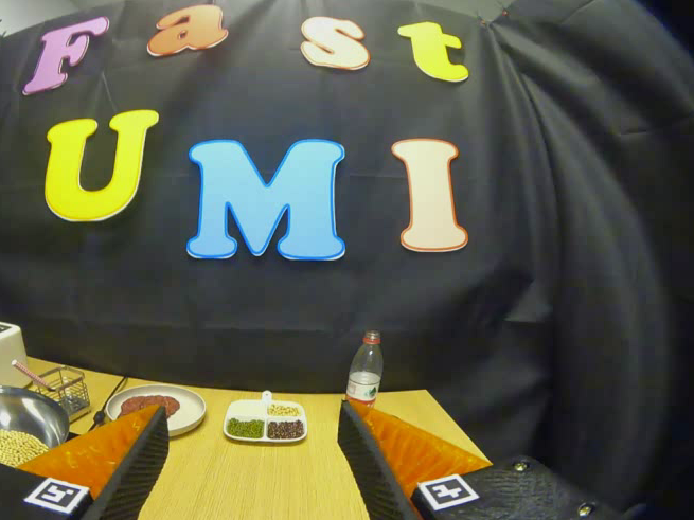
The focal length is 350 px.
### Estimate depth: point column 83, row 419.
41.7 centimetres

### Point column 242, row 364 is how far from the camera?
71.6 centimetres

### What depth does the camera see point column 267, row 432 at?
52.1 centimetres

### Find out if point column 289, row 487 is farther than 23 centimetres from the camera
Yes

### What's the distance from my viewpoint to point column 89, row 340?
63.2 centimetres

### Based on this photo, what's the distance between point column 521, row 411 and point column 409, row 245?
59.0 centimetres

